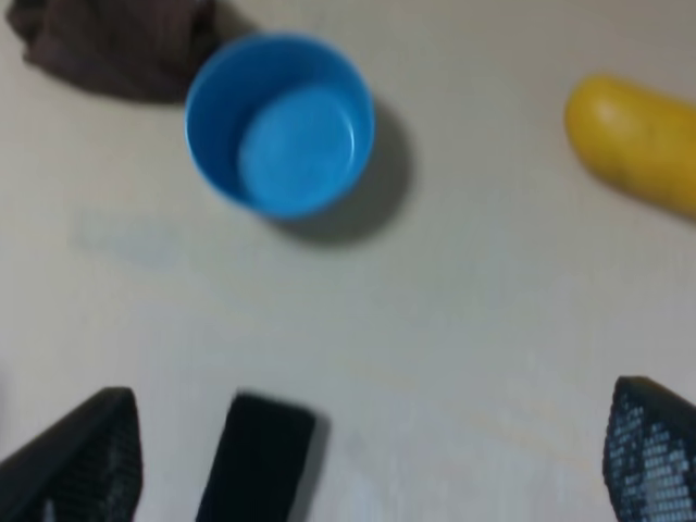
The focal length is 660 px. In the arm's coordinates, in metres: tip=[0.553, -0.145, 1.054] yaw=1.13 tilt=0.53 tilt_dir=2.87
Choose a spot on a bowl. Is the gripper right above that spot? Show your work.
Bowl: at (281, 123)
Going straight down, the gripper lands at: (383, 370)
Offset right in the picture ≈ -0.068 m
Offset up in the picture ≈ 0.163 m
Picture right, in the arm's axes = (cos(yaw), sin(yaw)) = (cos(1.13), sin(1.13)) = (0.427, 0.904)
Picture up, in the arm's axes = (-sin(yaw), cos(yaw)) = (-0.904, 0.427)
Move = offset right × picture right + offset up × picture up = -0.068 × (0.427, 0.904) + 0.163 × (-0.904, 0.427) = (-0.176, 0.008) m
New position = tip + move = (0.553, -0.145) + (-0.176, 0.008) = (0.377, -0.137) m
Distance to move = √((-0.176)² + 0.008²) = 0.176 m
Lined up (within 0.02 m)? 0.176 ≥ 0.02, so no
